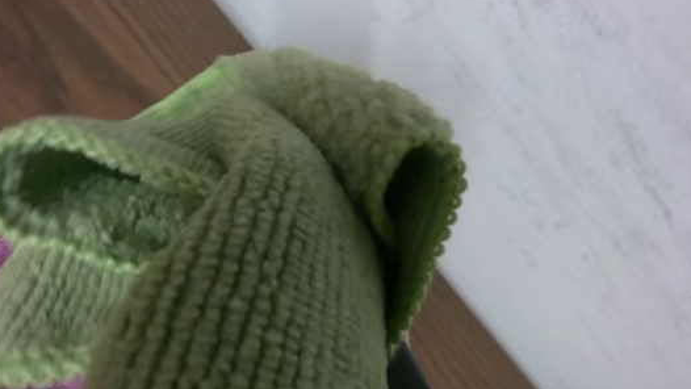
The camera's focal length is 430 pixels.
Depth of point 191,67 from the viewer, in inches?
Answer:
9.7 in.
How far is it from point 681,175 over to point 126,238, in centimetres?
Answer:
24.8 cm.
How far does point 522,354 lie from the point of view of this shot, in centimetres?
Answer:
34.3 cm.
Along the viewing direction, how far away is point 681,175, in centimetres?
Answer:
21.0 cm.
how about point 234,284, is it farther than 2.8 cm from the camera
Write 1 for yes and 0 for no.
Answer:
1
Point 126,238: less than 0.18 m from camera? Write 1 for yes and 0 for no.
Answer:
1
